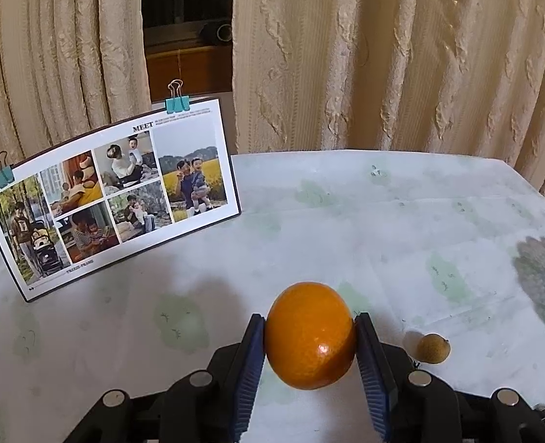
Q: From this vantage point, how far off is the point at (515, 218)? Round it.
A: 37 centimetres.
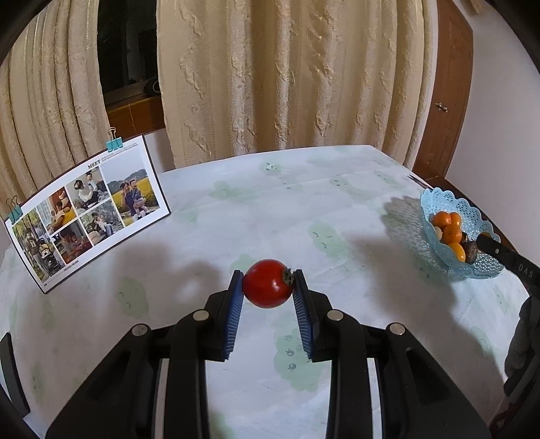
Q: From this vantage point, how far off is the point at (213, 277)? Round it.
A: 24 centimetres.
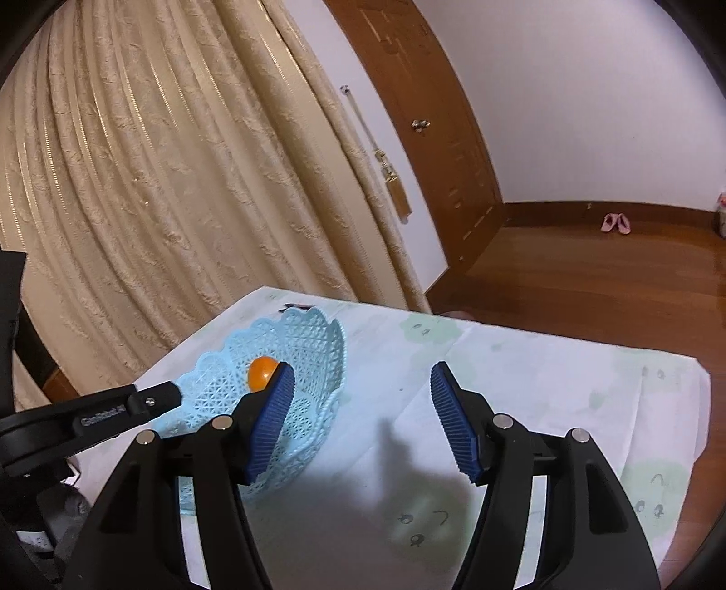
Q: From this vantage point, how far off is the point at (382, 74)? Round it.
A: 114 centimetres.
